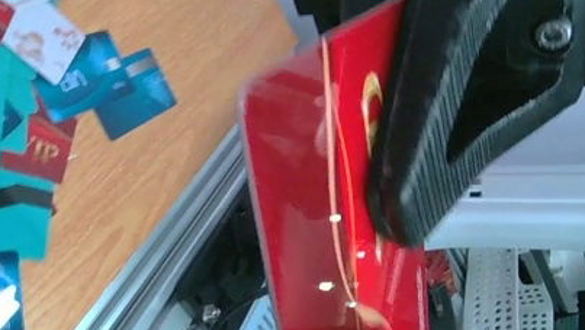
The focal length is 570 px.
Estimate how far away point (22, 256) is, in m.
0.356
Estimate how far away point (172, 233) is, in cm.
46.1
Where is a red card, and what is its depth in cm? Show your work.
Pixel: (50, 143)
Opposite edges: (30, 174), (46, 115)
Apparent span = sqrt((46 - 30)**2 + (174 - 115)**2) = 61 px
Actual span ~ 4.3 cm
Depth = focal length * actual span / apparent span = 570 * 4.3 / 61 = 40.2 cm
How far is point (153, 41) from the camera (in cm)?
48.9
